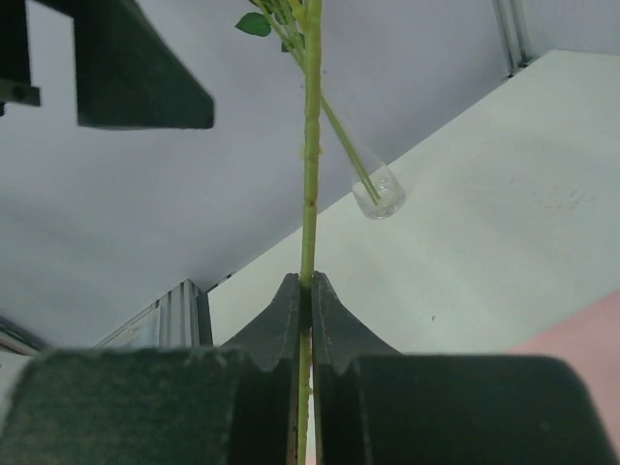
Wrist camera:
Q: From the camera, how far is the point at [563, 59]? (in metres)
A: 0.579
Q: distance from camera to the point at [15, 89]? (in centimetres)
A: 16.5
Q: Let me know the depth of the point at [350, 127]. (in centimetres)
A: 48.8
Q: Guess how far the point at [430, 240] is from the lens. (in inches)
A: 18.5
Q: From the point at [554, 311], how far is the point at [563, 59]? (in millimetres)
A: 456
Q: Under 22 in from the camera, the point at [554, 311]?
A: yes
